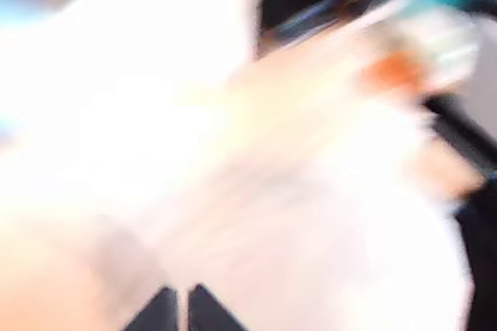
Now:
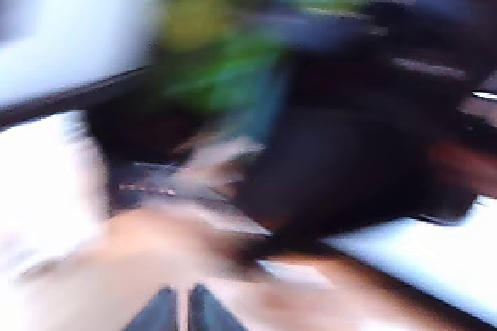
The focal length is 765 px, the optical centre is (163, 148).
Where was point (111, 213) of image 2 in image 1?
[261, 41]
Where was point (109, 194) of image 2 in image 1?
[261, 18]
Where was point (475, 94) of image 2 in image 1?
out of view
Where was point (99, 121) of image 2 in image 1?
out of view
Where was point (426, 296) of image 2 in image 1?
out of view
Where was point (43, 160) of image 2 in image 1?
out of view
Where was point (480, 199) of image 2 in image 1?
out of view
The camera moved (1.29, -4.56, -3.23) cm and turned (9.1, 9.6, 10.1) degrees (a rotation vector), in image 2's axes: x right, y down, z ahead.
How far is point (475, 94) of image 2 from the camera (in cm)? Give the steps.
In image 1: out of view, so can't triangulate
Depth by eye ≈ 25.0 cm
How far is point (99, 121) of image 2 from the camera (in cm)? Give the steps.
In image 1: out of view, so can't triangulate
Depth by eye ≈ 75.2 cm
